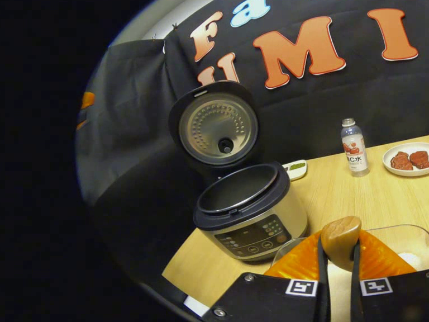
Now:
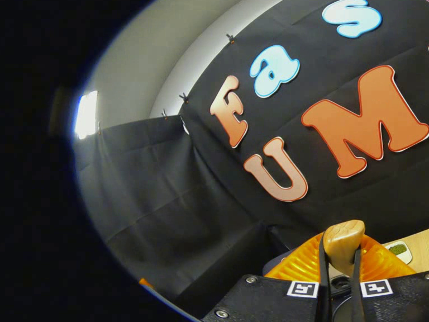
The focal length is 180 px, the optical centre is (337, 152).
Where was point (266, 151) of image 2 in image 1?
[219, 63]
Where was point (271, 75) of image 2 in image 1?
[247, 13]
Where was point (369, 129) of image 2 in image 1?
[298, 54]
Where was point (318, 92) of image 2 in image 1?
[273, 27]
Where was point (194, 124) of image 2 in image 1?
[172, 45]
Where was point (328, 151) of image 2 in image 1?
[263, 66]
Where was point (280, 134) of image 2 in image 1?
[234, 51]
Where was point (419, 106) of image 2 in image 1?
[343, 47]
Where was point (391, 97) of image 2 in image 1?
[322, 36]
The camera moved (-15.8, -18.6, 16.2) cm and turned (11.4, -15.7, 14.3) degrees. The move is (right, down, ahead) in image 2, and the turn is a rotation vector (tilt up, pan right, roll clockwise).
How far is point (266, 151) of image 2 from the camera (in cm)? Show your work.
In image 1: (219, 63)
Lens distortion: too large to triangulate
Depth by eye ~ 65.8 cm
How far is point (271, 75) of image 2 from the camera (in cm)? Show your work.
In image 1: (247, 13)
Lens distortion: too large to triangulate
Depth by eye ~ 56.6 cm
